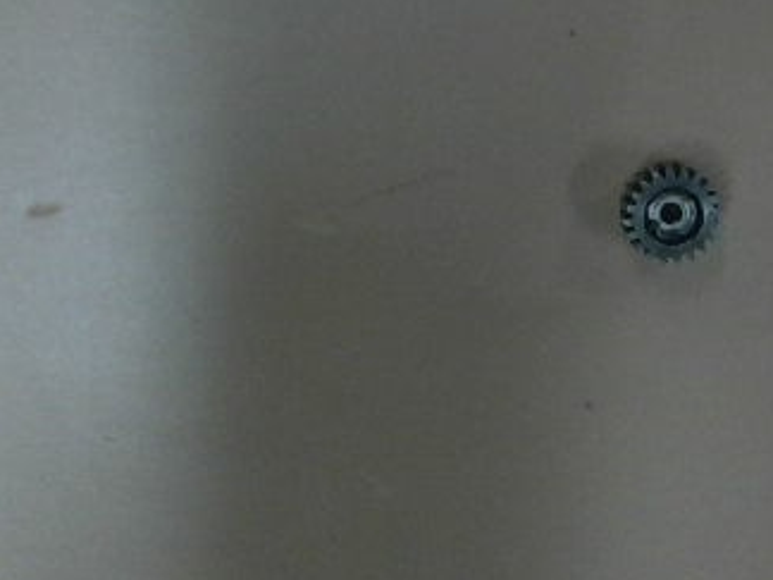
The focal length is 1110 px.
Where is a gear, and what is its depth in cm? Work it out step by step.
Position in the image: (671, 206)
Endpoints: (621, 211), (719, 211)
Apparent span = 719 − 621 = 98 px
Real span ≈ 2.2 cm
Depth = focal length × real span / apparent span = 1110 × 2.2 / 98 = 24.9 cm
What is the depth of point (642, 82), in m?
0.245
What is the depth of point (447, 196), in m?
0.250
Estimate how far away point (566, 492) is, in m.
0.265
